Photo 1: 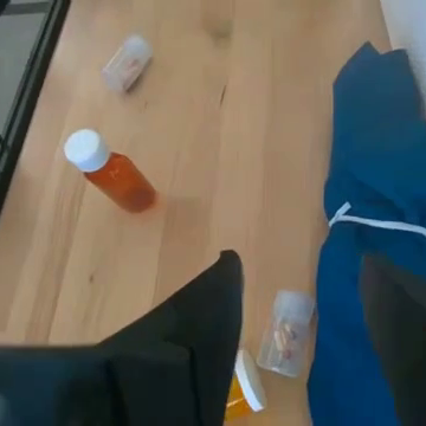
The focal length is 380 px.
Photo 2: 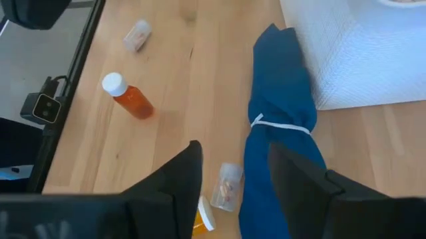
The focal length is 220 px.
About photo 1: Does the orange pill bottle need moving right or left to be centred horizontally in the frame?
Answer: Right.
